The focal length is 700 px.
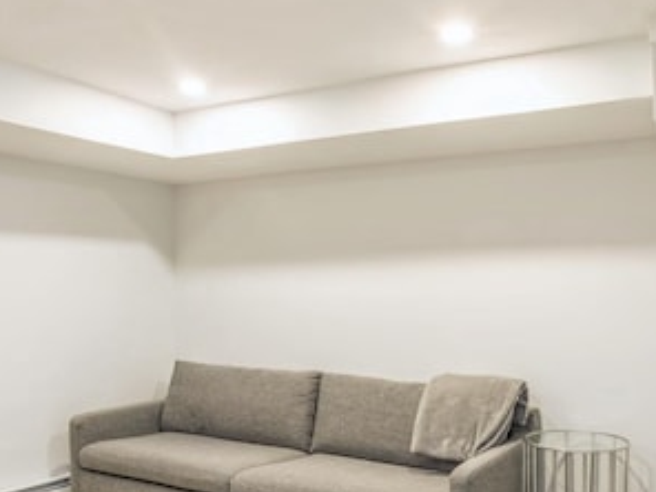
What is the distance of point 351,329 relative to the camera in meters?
3.98

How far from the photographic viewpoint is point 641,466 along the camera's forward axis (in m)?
3.06

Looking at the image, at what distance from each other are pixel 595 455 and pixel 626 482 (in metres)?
0.20

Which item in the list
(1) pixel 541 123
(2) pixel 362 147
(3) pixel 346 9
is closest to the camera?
(3) pixel 346 9

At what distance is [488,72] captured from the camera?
299cm

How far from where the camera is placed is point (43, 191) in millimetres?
4038

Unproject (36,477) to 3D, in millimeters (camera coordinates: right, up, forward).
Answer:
(-1573, -1269, 3881)

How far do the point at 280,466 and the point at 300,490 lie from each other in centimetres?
28

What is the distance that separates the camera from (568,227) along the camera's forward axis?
3.33 m

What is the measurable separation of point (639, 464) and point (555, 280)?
0.94 meters

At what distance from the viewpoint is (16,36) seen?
9.57 ft

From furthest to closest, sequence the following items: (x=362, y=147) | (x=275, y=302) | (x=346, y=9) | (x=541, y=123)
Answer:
(x=275, y=302) > (x=362, y=147) > (x=541, y=123) > (x=346, y=9)

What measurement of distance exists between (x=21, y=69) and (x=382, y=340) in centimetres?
216

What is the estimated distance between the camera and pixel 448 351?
143 inches

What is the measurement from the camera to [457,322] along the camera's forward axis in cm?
361

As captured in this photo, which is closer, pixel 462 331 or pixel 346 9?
pixel 346 9

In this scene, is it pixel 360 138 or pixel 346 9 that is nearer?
pixel 346 9

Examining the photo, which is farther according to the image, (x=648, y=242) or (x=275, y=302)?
(x=275, y=302)

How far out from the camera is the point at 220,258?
456cm

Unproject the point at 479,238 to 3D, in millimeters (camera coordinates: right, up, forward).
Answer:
(786, 34, 3572)

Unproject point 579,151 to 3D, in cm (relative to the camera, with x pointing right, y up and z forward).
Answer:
(121, 45, 333)

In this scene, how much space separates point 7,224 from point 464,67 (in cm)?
249

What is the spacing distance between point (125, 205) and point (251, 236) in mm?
800
